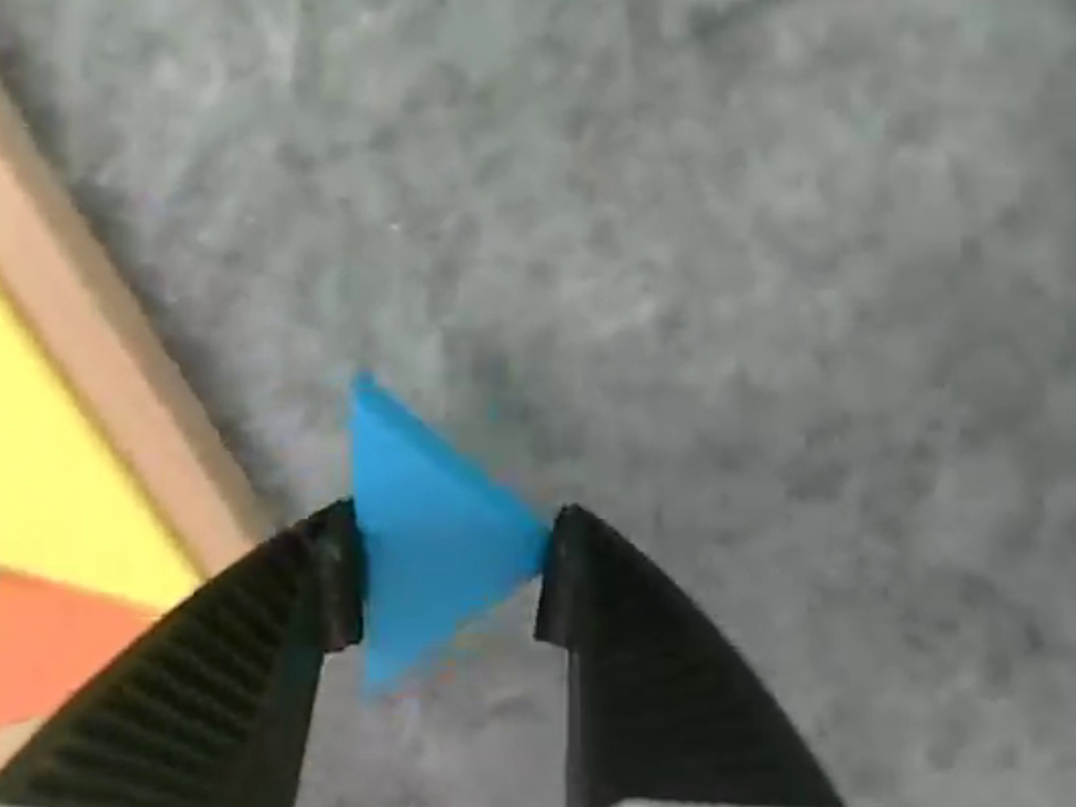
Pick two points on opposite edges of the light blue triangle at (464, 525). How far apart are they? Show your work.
Real span ≈ 2.6 cm
Opposite edges: (362, 533), (548, 519)
Span in pixels = √((548 - 362)² + (533 - 519)²) = 187 px
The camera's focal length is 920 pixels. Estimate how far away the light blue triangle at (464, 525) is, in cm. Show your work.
Distance = focal length · real span / span in pixels = 920 · 2.6 / 187 = 12.8 cm
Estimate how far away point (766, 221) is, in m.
0.117
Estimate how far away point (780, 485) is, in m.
0.135
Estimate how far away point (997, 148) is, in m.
0.112
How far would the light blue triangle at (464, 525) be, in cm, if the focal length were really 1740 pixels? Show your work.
Distance = focal length · real span / span in pixels = 1740 · 2.6 / 187 = 24.2 cm
